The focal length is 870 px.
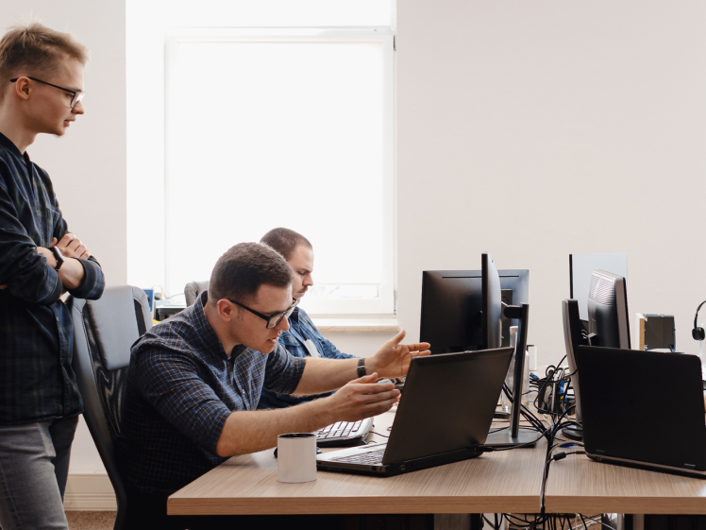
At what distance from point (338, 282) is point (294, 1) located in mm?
1415

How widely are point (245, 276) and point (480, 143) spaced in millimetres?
2361

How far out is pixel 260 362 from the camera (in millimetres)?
2157

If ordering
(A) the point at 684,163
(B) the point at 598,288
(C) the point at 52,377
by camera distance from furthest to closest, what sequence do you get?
(A) the point at 684,163 → (B) the point at 598,288 → (C) the point at 52,377

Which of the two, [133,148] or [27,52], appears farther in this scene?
[133,148]

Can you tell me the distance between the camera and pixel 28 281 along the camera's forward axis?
1730 millimetres

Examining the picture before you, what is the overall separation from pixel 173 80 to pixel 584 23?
2037 mm

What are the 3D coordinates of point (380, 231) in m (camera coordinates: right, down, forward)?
(0.14, -0.16, 4.37)

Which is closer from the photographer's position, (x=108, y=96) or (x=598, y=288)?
(x=598, y=288)

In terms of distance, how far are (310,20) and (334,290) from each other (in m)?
1.35

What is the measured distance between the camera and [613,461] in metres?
1.70

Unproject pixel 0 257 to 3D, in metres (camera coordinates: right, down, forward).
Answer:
(-0.65, -0.01, 1.70)

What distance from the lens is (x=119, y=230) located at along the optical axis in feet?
13.4

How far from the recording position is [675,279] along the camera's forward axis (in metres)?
3.86

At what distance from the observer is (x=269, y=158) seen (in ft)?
14.5

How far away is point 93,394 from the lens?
1901mm

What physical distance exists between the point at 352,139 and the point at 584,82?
118cm

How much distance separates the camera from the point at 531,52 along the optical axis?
155 inches

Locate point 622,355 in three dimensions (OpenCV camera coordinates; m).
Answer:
(0.51, 0.17, 1.62)

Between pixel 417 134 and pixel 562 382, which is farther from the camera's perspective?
pixel 417 134

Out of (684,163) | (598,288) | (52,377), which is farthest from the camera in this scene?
(684,163)

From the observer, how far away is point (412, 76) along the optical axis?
401 cm

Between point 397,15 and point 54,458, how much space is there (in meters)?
2.72
